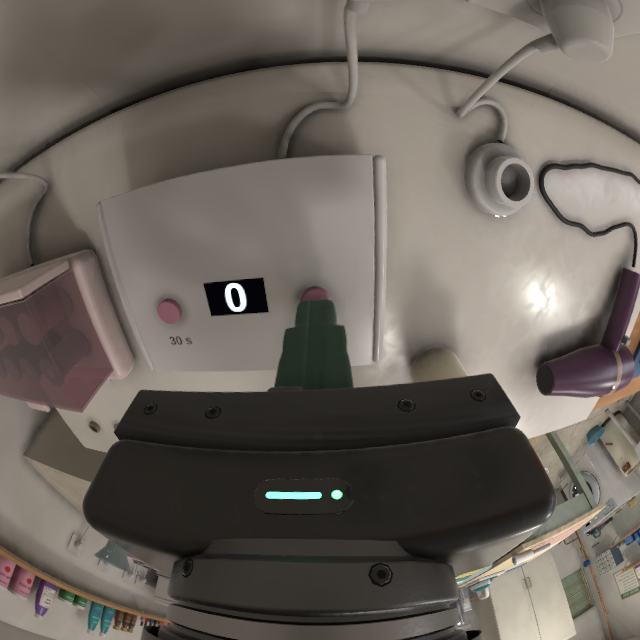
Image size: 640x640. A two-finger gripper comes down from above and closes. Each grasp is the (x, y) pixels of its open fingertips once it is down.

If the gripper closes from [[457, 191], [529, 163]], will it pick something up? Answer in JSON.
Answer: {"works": true}

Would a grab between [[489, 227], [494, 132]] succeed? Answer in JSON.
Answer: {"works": true}

